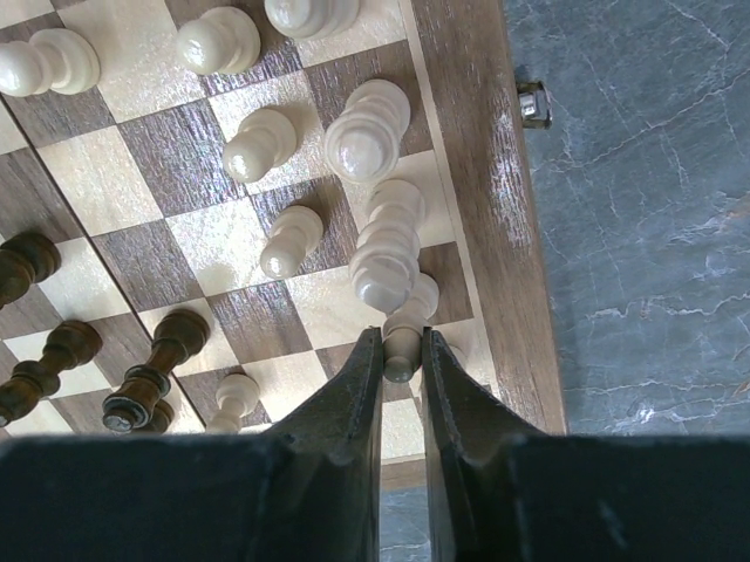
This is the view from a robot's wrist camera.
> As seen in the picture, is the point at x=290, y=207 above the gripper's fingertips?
Yes.
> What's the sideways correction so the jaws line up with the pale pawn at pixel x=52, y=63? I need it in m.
Roughly 0.087 m to the left for the pale pawn at pixel x=52, y=63.
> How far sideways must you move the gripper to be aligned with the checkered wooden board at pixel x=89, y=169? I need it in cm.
Maybe 9.7 cm to the left.
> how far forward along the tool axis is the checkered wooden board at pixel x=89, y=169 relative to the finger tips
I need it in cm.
About 4.5 cm along the axis.
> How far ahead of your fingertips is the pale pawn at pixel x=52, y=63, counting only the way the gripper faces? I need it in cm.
4.2 cm.
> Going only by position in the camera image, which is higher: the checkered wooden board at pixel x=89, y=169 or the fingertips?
In the camera image, the checkered wooden board at pixel x=89, y=169 appears higher than the fingertips.
